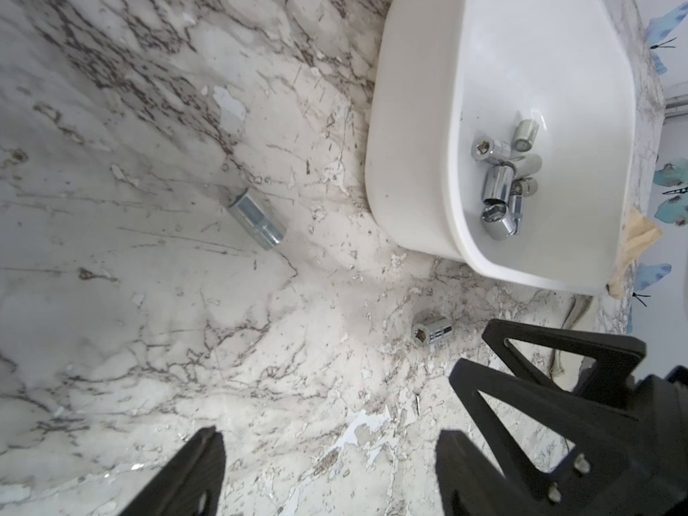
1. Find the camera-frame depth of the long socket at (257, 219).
5.2 inches
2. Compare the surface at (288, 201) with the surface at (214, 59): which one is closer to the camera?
the surface at (214, 59)
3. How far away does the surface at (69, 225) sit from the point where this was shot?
4.1 inches
